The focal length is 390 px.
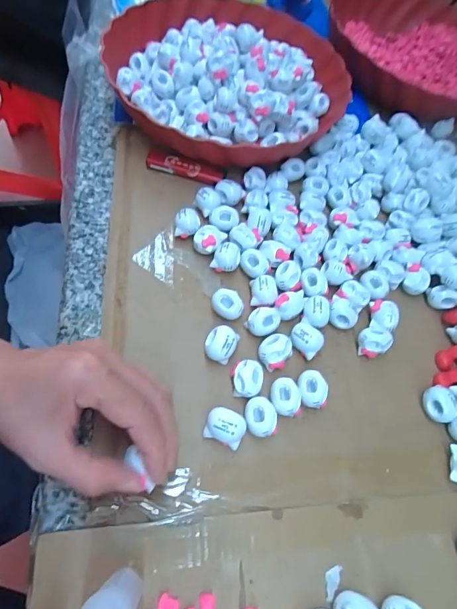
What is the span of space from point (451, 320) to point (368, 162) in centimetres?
17.3

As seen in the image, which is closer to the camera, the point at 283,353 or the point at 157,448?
the point at 157,448

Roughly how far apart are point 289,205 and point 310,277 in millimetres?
75

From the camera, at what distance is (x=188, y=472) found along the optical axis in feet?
0.834

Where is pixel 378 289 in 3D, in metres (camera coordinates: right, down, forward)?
(0.126, -0.012, 0.328)

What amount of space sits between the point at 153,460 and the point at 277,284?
6.66 inches

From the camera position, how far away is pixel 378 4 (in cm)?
53.4

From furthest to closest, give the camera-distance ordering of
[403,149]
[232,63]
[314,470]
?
[403,149], [232,63], [314,470]

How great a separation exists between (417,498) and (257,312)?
168mm

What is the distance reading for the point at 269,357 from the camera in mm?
286

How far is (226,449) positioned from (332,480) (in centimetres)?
7.5

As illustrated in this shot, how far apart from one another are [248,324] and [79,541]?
0.574 ft

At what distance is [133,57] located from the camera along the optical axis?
1.311ft

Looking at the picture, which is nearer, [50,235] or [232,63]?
[232,63]

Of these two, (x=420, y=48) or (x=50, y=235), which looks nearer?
(x=420, y=48)

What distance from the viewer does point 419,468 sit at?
0.277m

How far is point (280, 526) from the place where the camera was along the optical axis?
0.244 meters

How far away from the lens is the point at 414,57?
517 mm

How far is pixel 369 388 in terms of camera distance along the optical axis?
30.1 cm

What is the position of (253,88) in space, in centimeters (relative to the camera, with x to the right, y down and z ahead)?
(2.3, -19.4, 35.1)

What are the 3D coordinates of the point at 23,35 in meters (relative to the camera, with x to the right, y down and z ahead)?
(-0.391, -0.514, 0.745)

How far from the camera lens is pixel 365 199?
37.5cm

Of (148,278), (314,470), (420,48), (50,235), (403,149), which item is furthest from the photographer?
(50,235)
